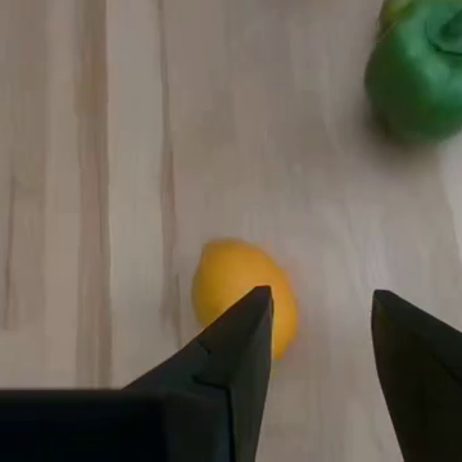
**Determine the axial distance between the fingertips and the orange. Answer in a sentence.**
Counting only the direction the gripper points, the orange is ahead of the jaw tips by 4.5 in.

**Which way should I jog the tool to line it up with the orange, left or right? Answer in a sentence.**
Aligning the TCP with the orange requires a shift to the left.

